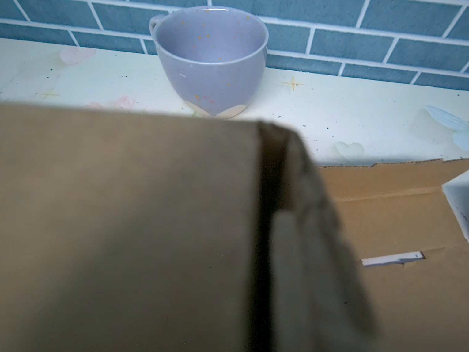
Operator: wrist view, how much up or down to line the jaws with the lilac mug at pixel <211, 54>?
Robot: Up 117 mm
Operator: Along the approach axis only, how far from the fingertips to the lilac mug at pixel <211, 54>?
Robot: 259 mm
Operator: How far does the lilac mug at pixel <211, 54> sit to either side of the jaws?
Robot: Left 55 mm
